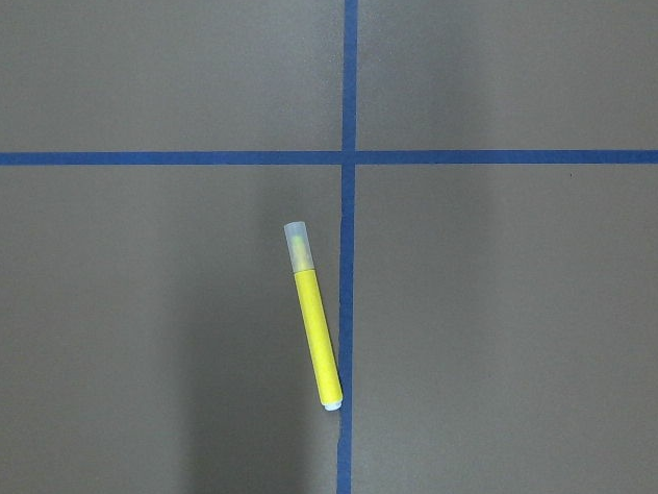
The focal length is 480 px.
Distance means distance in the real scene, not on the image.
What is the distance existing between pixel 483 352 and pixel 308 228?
0.15m

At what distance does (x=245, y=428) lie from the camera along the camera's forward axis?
0.35 meters

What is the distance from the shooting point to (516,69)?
1.160 feet

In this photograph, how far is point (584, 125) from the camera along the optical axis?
1.143 feet

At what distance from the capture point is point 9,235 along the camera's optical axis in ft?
1.22

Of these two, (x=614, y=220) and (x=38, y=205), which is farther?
(x=38, y=205)

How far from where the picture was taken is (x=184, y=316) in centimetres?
35.9

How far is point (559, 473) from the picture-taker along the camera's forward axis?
13.22 inches

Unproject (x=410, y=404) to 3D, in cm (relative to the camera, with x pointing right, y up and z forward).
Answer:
(5.9, -11.3, 34.5)

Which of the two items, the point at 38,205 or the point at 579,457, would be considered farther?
the point at 38,205

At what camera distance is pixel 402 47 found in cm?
36.0

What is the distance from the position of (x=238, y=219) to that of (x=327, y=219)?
0.07 meters

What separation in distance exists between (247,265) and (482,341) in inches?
7.08

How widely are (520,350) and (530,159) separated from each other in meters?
0.14

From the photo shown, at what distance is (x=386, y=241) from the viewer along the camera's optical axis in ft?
1.16

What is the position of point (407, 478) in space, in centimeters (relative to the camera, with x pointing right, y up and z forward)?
(5.6, -16.5, 34.2)

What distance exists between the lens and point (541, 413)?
33.9 cm

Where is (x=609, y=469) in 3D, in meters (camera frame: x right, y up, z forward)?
(0.196, -0.155, 0.334)

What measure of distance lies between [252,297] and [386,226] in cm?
11.2

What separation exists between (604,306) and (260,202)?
0.849 ft
